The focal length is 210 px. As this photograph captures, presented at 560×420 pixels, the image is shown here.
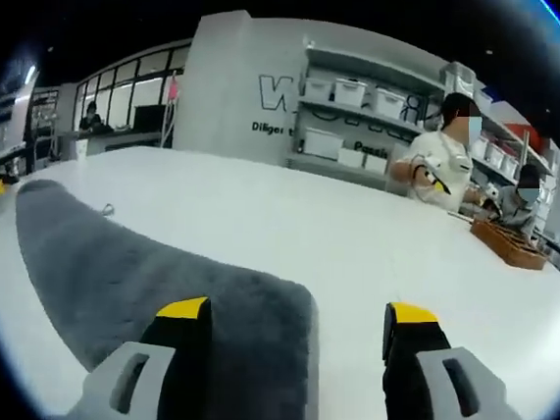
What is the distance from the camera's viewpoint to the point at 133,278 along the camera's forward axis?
0.16 m

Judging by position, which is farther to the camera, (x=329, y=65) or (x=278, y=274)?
(x=329, y=65)

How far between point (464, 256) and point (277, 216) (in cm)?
43.9

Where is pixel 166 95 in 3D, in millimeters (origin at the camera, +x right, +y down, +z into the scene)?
(-2154, -2119, 3025)

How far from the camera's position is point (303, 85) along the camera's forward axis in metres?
2.14

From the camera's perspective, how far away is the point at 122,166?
56.1cm

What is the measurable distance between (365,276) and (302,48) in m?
2.74

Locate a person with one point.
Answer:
(442, 166)

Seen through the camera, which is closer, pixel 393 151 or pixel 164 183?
pixel 164 183

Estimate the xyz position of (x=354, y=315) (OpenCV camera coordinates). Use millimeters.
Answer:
(74, 107, 181)

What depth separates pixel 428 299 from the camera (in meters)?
0.20

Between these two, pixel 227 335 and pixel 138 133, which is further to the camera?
pixel 138 133

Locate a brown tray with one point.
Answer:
(509, 239)

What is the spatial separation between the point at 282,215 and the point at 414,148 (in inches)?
36.65

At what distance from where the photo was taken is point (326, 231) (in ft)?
1.19

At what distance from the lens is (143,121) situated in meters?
3.06

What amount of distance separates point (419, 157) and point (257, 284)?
0.95 metres

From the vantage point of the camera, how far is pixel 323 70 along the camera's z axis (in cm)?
201.4

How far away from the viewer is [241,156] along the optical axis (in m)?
2.64
